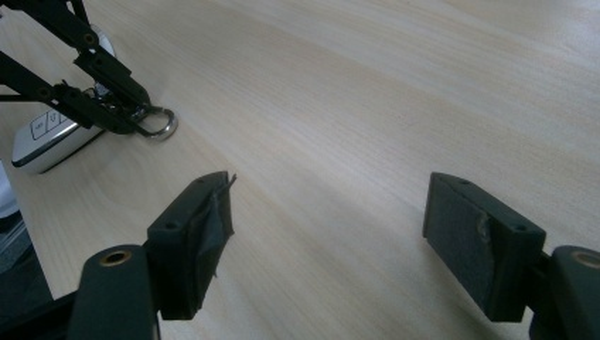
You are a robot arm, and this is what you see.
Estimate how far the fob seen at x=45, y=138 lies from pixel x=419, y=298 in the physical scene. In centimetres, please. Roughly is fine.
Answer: 23 centimetres
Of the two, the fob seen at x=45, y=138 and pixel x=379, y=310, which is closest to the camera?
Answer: Pixel x=379, y=310
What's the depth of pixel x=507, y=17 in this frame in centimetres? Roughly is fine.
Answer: 15 centimetres
